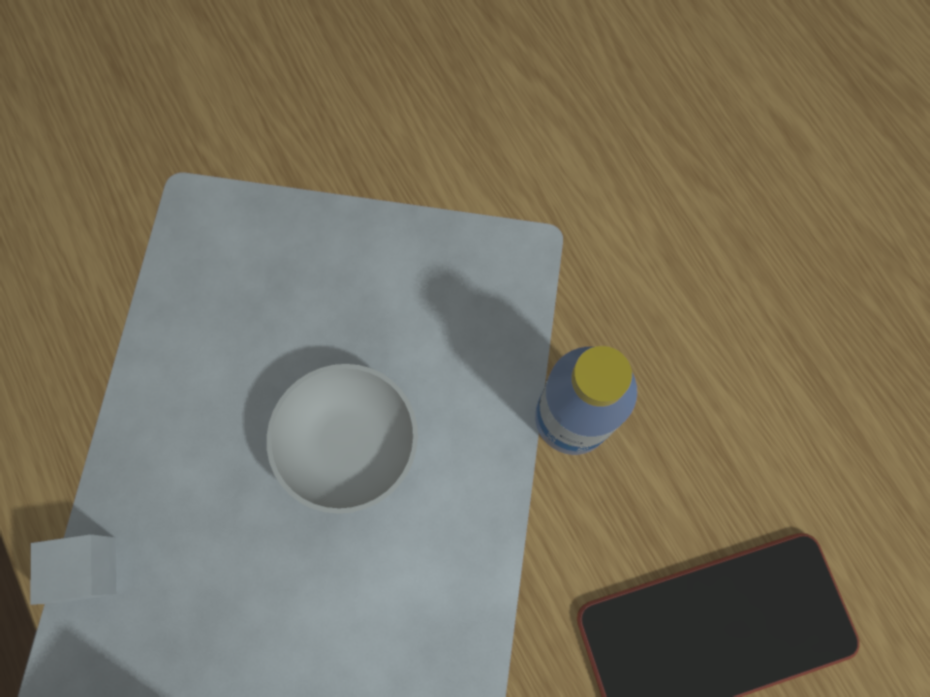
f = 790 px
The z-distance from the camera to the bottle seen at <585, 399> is 417 mm.
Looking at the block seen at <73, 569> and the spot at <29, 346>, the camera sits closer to the block seen at <73, 569>.
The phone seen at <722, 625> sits 479 mm from the camera.
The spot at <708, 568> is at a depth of 489 mm.
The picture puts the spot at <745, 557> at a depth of 491 mm.
